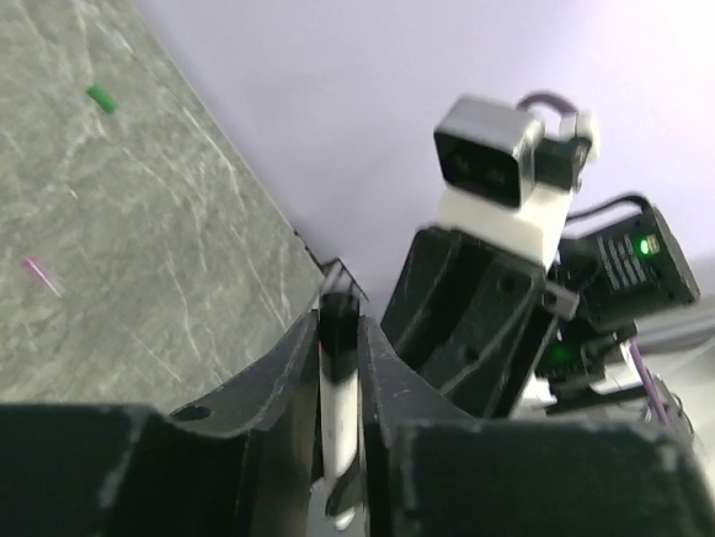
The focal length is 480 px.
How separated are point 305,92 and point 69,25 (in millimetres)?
282

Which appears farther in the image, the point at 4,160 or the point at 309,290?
the point at 309,290

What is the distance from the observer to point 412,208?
28.16 inches

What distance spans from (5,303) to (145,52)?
0.376 meters

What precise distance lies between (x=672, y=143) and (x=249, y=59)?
1.841ft

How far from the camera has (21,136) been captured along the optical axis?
1.402ft

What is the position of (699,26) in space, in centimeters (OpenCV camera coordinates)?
(37.8, -26.7, 52.6)

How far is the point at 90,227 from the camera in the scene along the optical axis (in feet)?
1.482

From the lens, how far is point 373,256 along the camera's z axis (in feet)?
2.552

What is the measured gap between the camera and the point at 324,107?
0.665 meters

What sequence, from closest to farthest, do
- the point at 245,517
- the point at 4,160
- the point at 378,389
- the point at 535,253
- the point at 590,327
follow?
the point at 245,517 < the point at 378,389 < the point at 535,253 < the point at 590,327 < the point at 4,160

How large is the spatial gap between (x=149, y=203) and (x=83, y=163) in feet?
0.245

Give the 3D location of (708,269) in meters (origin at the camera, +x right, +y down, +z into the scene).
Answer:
(0.497, 0.001, 0.673)

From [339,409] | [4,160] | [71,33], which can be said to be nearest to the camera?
[339,409]

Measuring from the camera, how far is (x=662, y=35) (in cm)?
53.7

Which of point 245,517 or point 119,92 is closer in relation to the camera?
point 245,517

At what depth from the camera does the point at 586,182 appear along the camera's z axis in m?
0.644

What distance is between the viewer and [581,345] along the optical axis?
1.001 ft

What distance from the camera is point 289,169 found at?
73.0cm

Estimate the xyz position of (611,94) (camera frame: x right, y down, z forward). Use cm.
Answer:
(30.8, -21.2, 57.9)

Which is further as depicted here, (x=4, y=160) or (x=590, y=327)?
(x=4, y=160)

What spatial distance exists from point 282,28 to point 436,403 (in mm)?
647

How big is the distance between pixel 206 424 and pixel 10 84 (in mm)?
511
